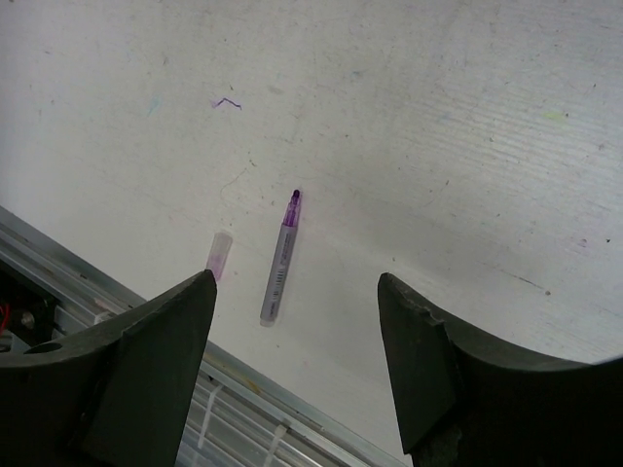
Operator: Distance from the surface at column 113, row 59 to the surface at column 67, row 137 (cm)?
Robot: Approximately 9.2 cm.
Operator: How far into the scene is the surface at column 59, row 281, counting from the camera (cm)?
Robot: Approximately 40.9 cm.
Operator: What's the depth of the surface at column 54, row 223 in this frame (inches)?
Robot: Approximately 15.2 in.
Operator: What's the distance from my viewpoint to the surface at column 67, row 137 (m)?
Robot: Approximately 0.358 m.
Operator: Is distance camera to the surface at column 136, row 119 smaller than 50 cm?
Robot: Yes.
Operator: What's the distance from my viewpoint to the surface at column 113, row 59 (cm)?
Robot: Approximately 32.1 cm.
